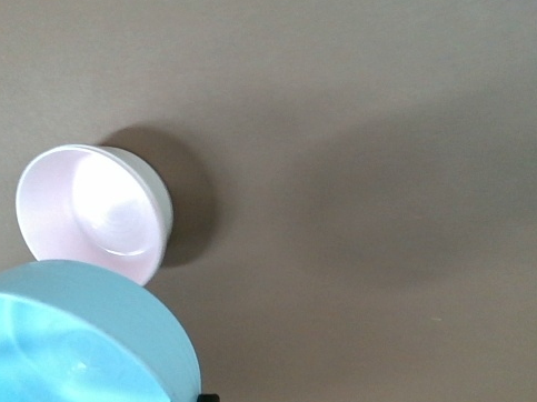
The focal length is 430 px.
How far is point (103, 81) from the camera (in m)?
0.318
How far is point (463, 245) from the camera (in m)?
0.299
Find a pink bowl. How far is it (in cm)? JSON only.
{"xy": [88, 209], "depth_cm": 34.7}
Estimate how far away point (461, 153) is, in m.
0.275
